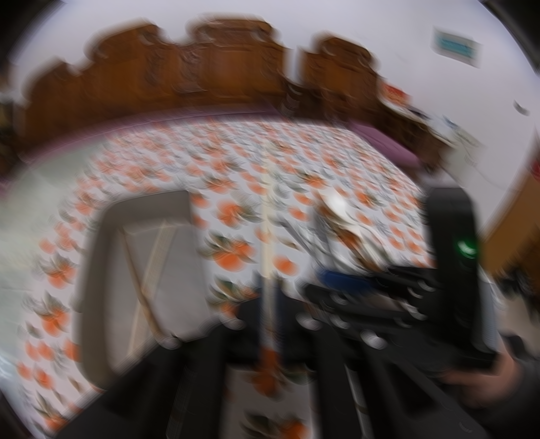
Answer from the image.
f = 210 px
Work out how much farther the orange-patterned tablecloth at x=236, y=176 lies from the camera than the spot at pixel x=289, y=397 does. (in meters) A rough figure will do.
0.22 m.
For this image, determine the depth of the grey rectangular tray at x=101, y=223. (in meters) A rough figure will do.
0.18 m.
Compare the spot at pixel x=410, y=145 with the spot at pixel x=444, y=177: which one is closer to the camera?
The spot at pixel x=410, y=145.
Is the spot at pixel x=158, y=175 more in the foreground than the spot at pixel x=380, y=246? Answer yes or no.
No.
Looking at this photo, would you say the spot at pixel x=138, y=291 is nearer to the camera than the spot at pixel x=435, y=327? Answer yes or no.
No.
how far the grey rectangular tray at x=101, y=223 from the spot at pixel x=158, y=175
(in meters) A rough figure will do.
0.18 m.
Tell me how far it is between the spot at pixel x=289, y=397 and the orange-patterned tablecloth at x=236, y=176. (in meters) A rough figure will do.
0.33 m.
